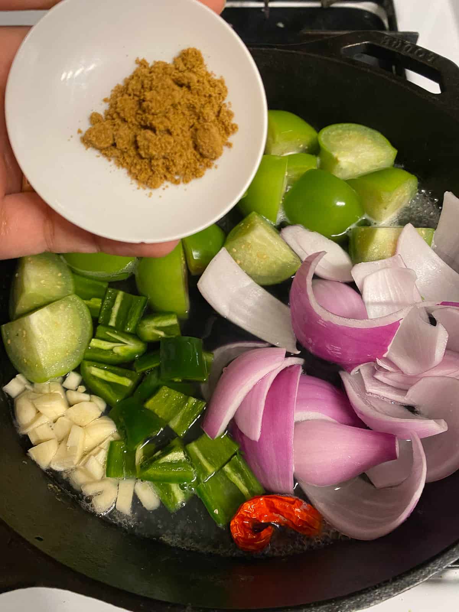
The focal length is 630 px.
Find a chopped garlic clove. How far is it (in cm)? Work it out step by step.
Pixel: (101, 494)
Opposite edges: (98, 482), (107, 511)
Apparent span = sqrt((107 - 98)^2 + (511 - 482)^2) = 30 px
Real span: about 1.6 cm
Depth = focal length * real span / apparent span = 630 * 1.6 / 30 = 33.6 cm
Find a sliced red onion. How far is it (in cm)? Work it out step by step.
Pixel: (275, 435)
Opposite edges: (266, 488), (286, 368)
Apparent span = sqrt((286 - 266)^2 + (488 - 368)^2) = 122 px
Real span: about 5.8 cm
Depth = focal length * real span / apparent span = 630 * 5.8 / 122 = 30.0 cm
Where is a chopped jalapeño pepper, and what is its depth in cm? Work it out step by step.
Pixel: (114, 346)
Opposite edges: (88, 345), (146, 347)
Apparent span = sqrt((146 - 88)^2 + (347 - 345)^2) = 58 px
Real span: about 3.1 cm
Depth = focal length * real span / apparent span = 630 * 3.1 / 58 = 33.7 cm
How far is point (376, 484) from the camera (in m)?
0.307
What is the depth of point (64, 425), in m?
0.323
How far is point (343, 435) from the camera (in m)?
0.300
